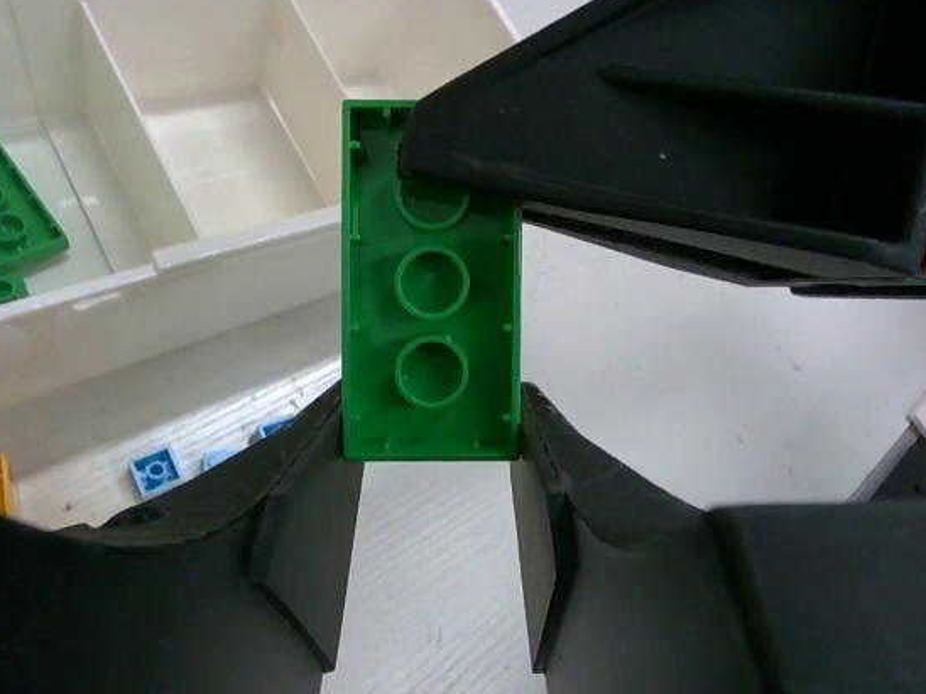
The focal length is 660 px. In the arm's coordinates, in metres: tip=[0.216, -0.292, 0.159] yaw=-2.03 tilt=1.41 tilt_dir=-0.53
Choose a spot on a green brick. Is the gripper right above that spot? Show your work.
Green brick: at (430, 255)
Where the gripper would land: (447, 397)
Offset right in the picture ≈ -0.017 m
Offset up in the picture ≈ 0.013 m
Picture right, in the arm's axes = (cos(yaw), sin(yaw)) = (cos(-2.03), sin(-2.03)) = (-0.443, -0.896)
Picture up, in the arm's axes = (-sin(yaw), cos(yaw)) = (0.896, -0.443)
Move = offset right * picture right + offset up * picture up = -0.017 * (-0.443, -0.896) + 0.013 * (0.896, -0.443) = (0.019, 0.009) m
Target = tip + move = (0.216, -0.292) + (0.019, 0.009) = (0.235, -0.283) m
Length of the move = sqrt(0.019^2 + 0.009^2) = 0.021 m
Lined up (within 0.02 m)? 0.021 >= 0.02, so no
